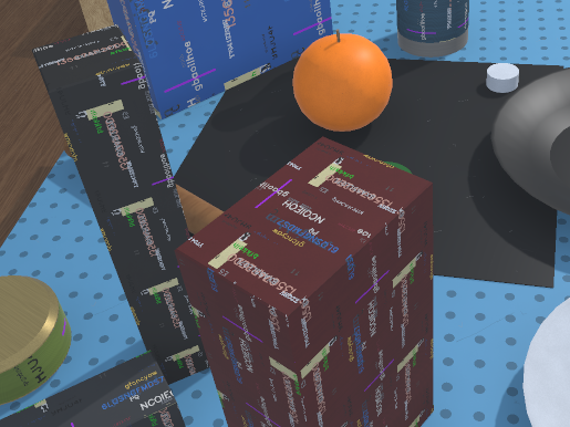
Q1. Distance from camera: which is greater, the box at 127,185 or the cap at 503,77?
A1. The cap, it's more distant.

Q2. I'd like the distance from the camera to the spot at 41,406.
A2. Maybe 0.432 m.

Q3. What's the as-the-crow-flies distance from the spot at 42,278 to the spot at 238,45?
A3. 0.277 m or so.

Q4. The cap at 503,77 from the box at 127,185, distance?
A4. Around 0.394 m, point to point.

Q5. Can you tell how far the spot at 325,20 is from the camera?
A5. Roughly 0.754 m from the viewpoint.

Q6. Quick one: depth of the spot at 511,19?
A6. Somewhere near 0.763 m.

